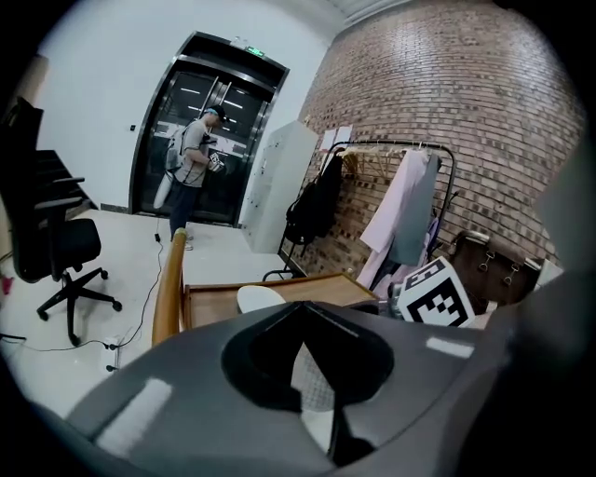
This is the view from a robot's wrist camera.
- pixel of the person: (192, 164)
